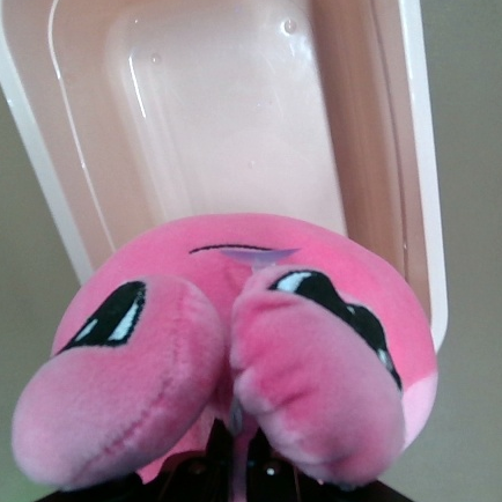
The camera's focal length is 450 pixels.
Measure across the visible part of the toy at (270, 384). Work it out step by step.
True size ≈ 15.8 cm
Opposite edges: (64, 315), (416, 434)
Size in the image = sqrt((416 - 64)^2 + (434 - 315)^2) = 372 px
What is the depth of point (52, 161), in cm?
28.1
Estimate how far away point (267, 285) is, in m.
0.132
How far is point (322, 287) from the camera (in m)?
0.132
